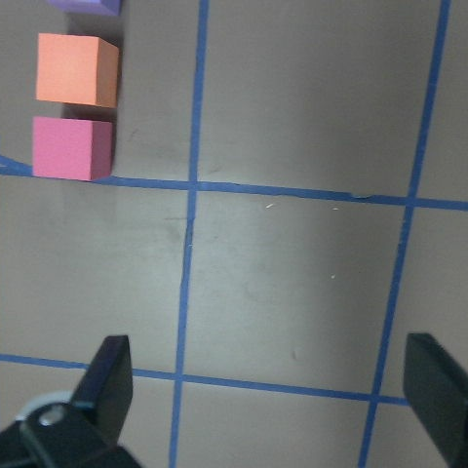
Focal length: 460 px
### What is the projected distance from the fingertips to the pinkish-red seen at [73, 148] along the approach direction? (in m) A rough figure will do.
0.30 m.

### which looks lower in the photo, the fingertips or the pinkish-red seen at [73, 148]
The fingertips.

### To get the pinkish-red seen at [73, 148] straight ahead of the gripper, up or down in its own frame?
Up.

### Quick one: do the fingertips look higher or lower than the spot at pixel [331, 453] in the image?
Higher.

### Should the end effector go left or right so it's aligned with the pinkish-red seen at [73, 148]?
Left.

